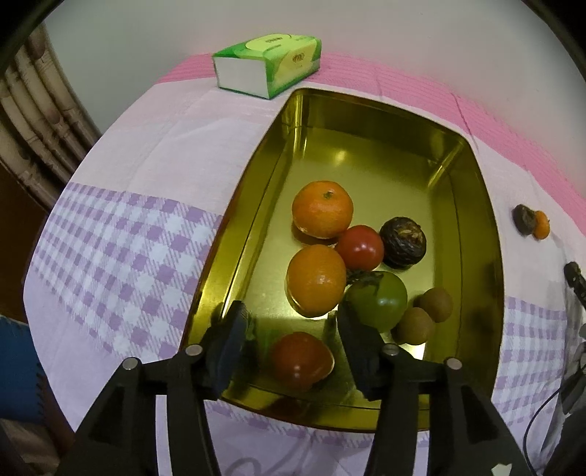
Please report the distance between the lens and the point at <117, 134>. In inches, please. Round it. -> 9 inches
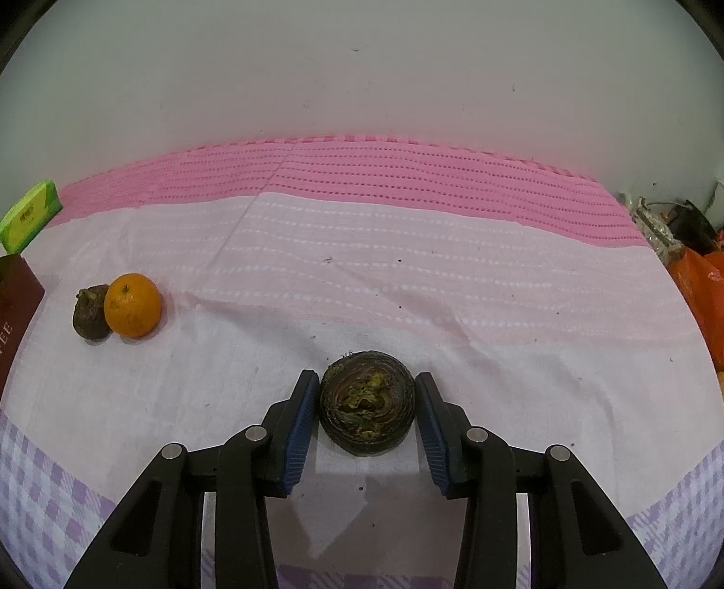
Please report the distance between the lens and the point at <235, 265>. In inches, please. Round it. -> 7 inches
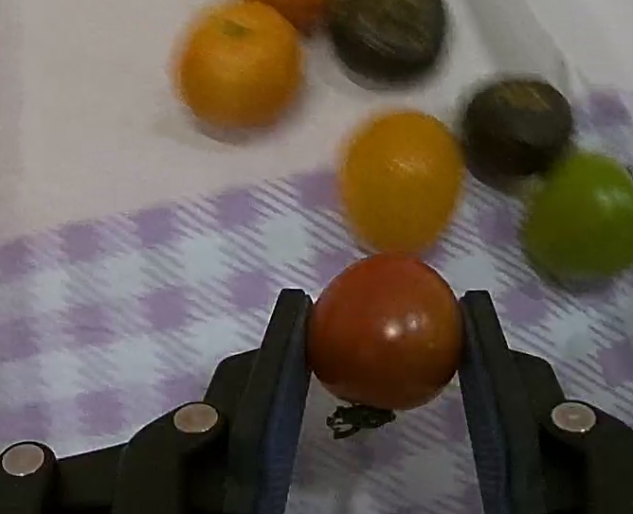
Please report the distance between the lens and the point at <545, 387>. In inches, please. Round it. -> 3 inches
